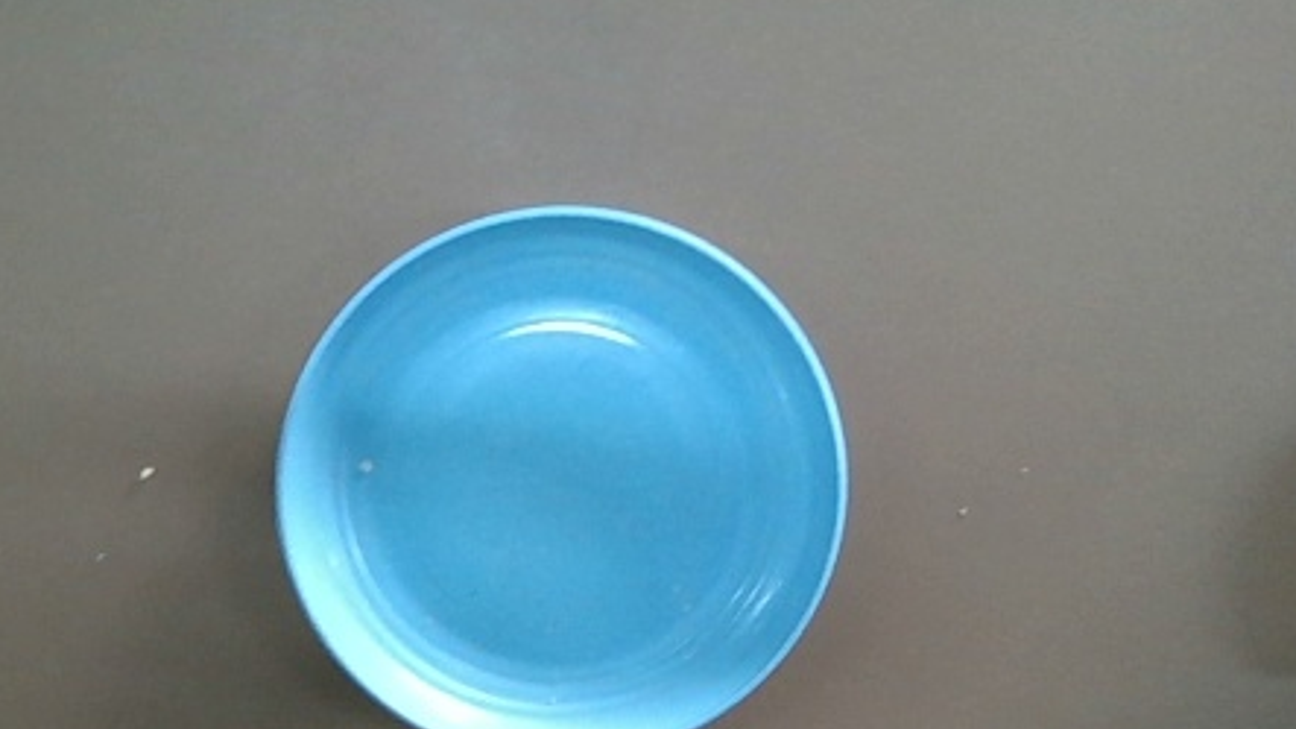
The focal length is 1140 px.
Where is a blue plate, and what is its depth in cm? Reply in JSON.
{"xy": [566, 472], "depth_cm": 41.4}
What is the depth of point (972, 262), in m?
0.407
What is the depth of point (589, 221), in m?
0.381
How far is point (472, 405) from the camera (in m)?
0.407
